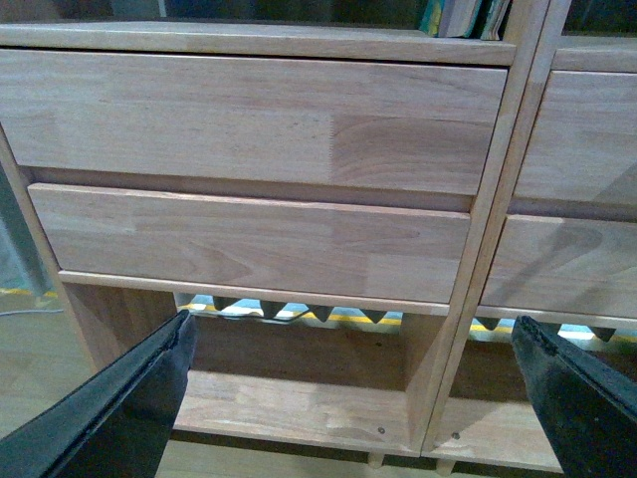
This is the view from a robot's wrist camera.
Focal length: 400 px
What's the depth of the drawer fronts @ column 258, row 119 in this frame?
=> Approximately 16.3 inches.
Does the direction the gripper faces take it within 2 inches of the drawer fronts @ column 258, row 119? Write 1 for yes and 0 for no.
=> 0
